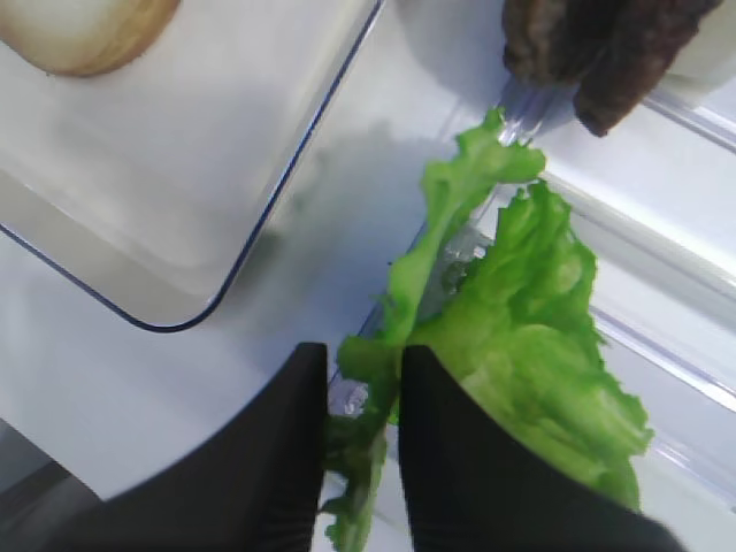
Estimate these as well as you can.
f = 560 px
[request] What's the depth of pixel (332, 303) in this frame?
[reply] Roughly 22.5 centimetres.
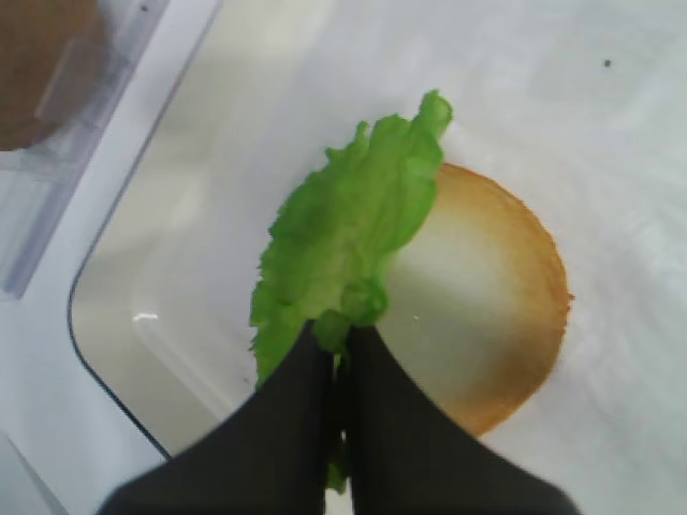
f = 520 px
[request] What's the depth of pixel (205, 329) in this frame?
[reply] Roughly 22.8 centimetres.
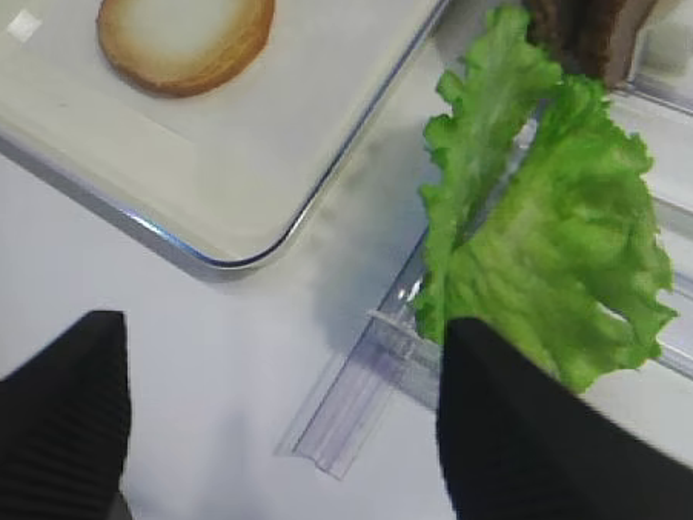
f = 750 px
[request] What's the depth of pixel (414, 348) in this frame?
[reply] Roughly 31.2 centimetres.
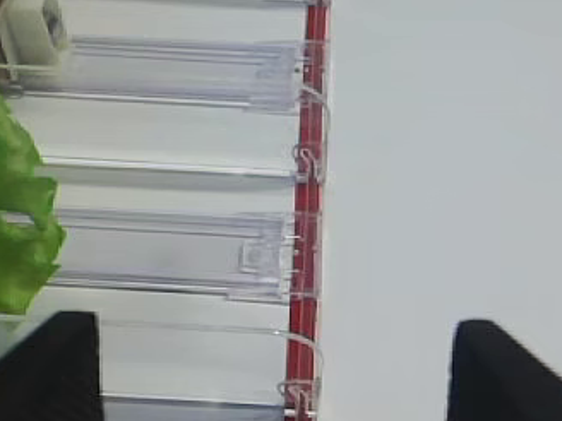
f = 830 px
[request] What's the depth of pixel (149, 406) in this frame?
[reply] Roughly 30.4 centimetres.
